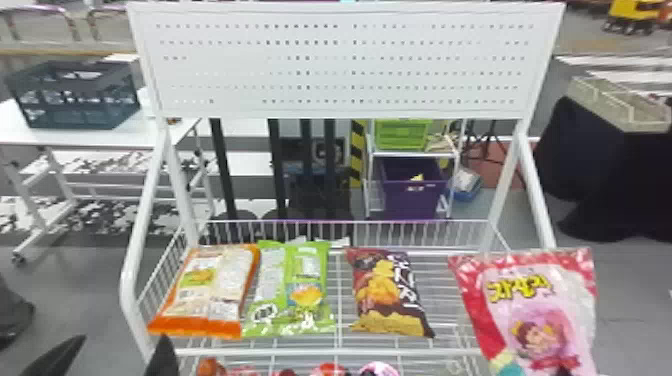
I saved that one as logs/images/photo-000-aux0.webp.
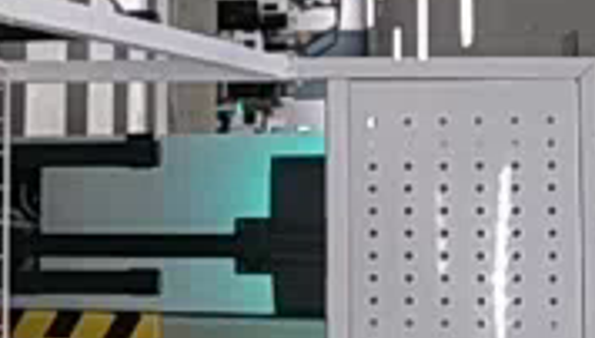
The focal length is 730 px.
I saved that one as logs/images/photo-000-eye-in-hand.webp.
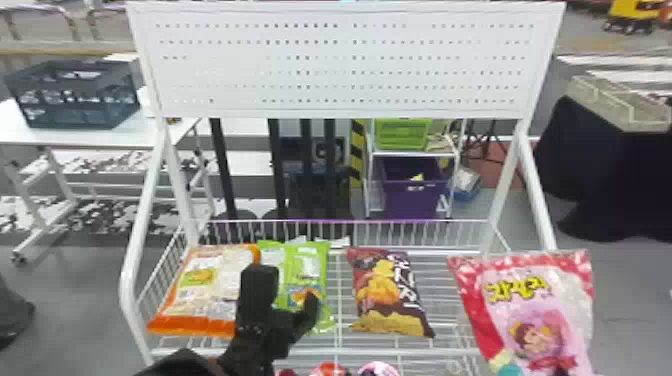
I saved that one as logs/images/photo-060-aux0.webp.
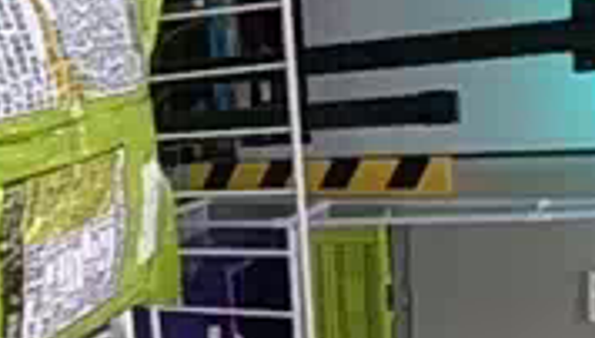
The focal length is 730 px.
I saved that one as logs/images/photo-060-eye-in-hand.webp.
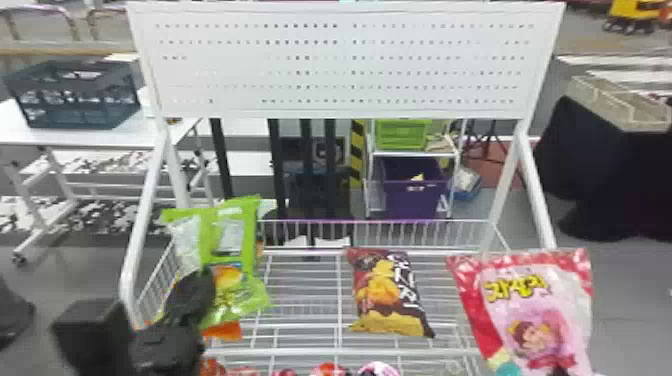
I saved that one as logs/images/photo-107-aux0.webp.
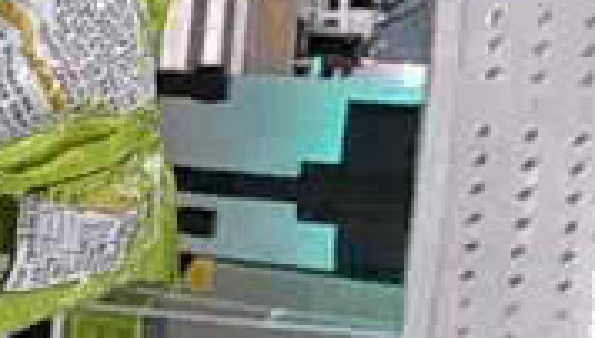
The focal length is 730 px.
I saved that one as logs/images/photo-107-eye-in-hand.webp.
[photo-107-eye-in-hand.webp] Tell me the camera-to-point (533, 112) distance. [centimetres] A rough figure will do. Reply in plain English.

Maybe 42 centimeters.

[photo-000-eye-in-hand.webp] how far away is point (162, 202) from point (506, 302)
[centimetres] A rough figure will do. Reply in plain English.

Just about 184 centimeters.

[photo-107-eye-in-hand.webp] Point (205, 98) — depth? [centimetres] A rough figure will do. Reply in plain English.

Approximately 164 centimeters.

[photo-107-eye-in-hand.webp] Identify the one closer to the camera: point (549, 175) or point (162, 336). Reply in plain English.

Point (549, 175), it seems.

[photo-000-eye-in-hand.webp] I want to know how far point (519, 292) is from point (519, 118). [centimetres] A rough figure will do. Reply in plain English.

It comes to 12 centimeters.

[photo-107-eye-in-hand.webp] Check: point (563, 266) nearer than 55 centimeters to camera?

Yes

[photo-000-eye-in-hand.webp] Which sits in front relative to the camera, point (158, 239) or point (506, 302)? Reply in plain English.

Looks like point (506, 302).

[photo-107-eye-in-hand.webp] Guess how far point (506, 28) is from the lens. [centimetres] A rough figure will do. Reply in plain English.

I'd estimate 42 centimeters.

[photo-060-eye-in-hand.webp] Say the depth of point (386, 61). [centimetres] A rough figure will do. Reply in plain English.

Close to 121 centimeters.

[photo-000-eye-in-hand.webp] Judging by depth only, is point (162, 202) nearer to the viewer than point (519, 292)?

No

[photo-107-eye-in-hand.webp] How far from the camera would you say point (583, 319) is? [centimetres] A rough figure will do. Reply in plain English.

Approximately 42 centimeters.

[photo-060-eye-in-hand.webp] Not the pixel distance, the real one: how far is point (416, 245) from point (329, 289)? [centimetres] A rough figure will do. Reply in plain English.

approx 36 centimeters

